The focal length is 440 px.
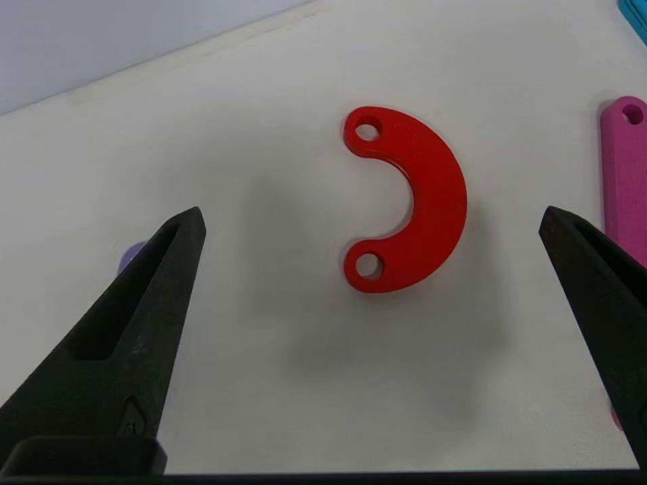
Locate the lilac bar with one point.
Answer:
[131, 255]

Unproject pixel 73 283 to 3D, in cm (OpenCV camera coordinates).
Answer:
(-8.4, 1.4, 14.9)

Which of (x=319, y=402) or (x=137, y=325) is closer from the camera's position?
(x=137, y=325)

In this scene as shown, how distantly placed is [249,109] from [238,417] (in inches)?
4.36

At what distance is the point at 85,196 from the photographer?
157mm

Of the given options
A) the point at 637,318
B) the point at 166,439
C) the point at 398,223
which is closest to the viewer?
the point at 637,318

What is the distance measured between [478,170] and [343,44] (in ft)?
0.248

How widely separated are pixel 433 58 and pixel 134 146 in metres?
0.123

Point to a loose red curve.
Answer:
(440,199)

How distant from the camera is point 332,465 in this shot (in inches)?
5.46

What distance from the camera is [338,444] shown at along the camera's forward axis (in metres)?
0.140

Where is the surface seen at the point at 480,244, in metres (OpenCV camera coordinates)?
(0.058, 0.001, 0.158)

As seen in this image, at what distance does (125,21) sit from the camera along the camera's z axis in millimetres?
176

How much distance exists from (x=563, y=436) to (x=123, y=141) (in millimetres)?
187

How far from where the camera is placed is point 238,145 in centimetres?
16.4

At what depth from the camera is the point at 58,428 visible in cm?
6.5

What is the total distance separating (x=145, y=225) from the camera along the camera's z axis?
0.155 m

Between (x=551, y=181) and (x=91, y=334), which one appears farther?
(x=551, y=181)

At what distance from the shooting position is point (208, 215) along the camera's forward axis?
157mm
